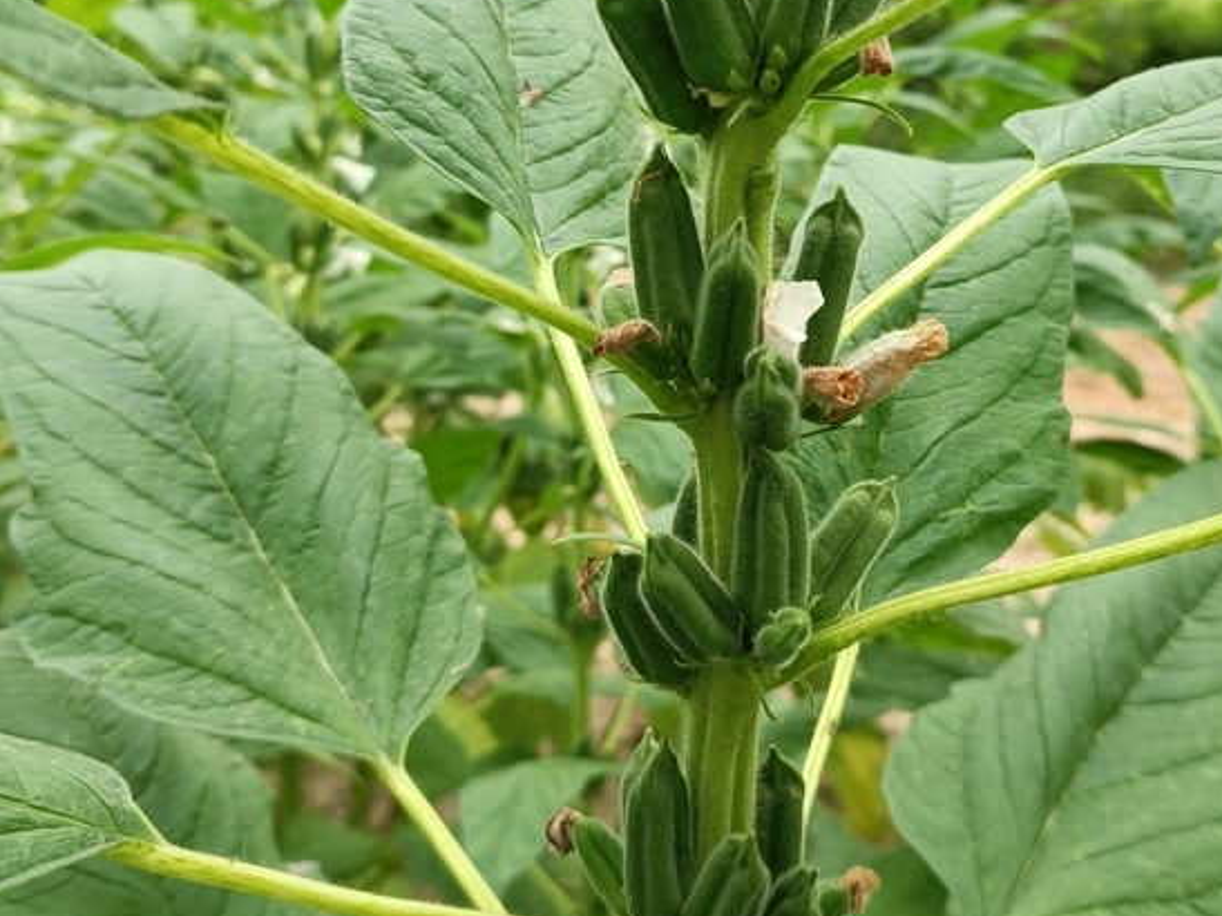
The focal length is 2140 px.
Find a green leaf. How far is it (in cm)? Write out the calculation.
Position in the image: (220, 512)
Opposite edges: (14, 278), (407, 736)
Size in the image = √((407 − 14)² + (736 − 278)²) = 604 px
True size ≈ 8.0 cm
Depth = focal length × true size ÷ size in the image = 2140 × 8.0 ÷ 604 = 28.3 cm
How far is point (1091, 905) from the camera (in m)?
0.292
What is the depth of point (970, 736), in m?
0.327
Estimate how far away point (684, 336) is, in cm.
23.7
